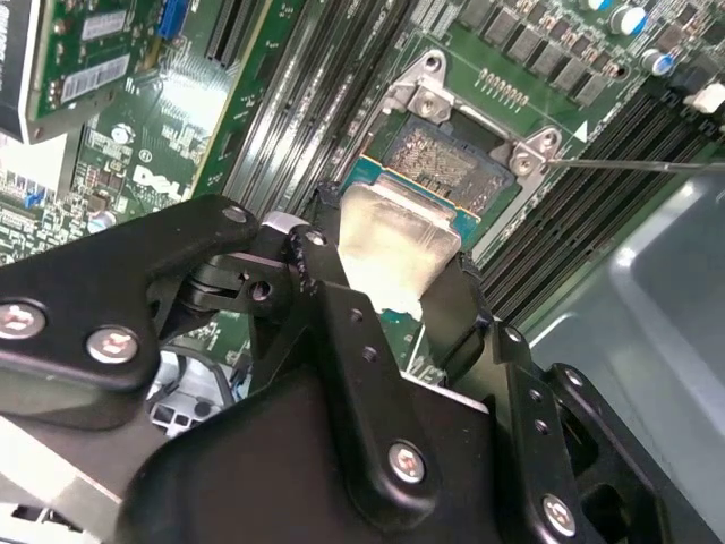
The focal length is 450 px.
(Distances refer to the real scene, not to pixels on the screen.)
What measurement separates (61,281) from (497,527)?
0.075 meters

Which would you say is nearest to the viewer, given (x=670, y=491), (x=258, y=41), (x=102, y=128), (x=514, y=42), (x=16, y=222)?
(x=670, y=491)

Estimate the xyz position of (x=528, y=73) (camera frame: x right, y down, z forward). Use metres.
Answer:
(0.061, -0.072, 0.163)

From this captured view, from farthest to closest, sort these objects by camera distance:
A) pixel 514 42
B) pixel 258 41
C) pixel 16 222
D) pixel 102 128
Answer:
1. pixel 16 222
2. pixel 102 128
3. pixel 514 42
4. pixel 258 41

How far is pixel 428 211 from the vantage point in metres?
0.142

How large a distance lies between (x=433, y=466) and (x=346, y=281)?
4.8 centimetres

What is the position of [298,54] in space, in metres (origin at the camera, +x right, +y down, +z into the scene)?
(-0.022, -0.076, 0.159)

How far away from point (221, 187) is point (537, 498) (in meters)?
0.158

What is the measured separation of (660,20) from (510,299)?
125 millimetres

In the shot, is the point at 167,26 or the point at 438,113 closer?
the point at 167,26

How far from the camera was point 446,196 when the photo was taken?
0.189 meters

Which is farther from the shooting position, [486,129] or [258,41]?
[486,129]

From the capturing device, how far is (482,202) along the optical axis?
7.48 inches

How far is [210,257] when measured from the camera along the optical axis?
0.094 meters

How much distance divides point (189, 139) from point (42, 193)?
0.073 metres

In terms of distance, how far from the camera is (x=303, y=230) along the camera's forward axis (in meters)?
0.115

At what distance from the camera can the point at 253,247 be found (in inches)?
4.24

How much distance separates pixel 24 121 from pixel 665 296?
0.726ft

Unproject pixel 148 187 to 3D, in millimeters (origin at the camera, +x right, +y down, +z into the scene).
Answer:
(-91, -35, 192)

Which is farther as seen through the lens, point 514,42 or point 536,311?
point 536,311

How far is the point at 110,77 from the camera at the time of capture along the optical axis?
13.1 centimetres

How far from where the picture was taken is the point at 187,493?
0.167 feet

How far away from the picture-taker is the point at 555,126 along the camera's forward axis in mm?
174
